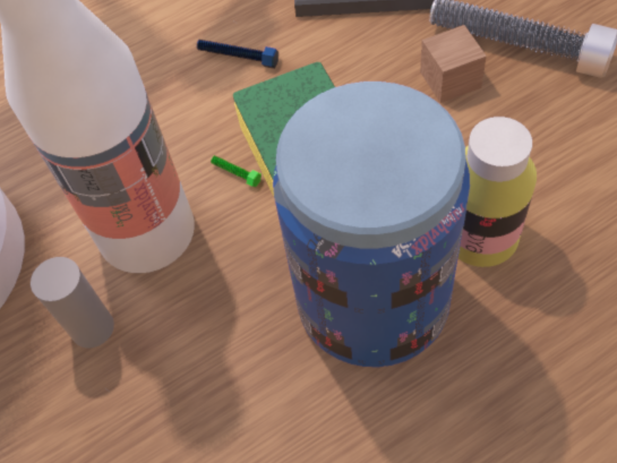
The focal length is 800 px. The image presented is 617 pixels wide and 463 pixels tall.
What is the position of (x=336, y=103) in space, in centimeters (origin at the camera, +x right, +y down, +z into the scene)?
(1.2, -5.5, 34.5)

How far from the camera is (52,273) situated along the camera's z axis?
0.405 m

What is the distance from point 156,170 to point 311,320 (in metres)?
0.111

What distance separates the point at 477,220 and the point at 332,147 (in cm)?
11.7

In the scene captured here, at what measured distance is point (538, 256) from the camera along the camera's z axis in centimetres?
45.6

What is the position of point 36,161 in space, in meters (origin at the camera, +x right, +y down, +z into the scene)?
(-0.177, -0.046, 0.521)

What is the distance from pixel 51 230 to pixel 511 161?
280mm

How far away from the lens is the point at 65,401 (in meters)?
0.433

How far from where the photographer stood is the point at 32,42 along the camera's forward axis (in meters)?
0.328

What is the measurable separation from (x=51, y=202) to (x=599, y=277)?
13.09 inches

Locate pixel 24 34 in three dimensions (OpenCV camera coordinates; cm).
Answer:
(-11.6, -8.0, 32.5)

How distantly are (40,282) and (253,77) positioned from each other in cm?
21.5

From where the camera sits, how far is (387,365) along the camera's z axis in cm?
42.2

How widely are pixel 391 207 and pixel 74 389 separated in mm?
223

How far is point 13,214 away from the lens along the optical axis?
0.478 metres

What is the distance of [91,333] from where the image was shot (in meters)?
0.435

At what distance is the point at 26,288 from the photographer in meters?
0.472

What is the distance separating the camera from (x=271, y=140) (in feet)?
1.550
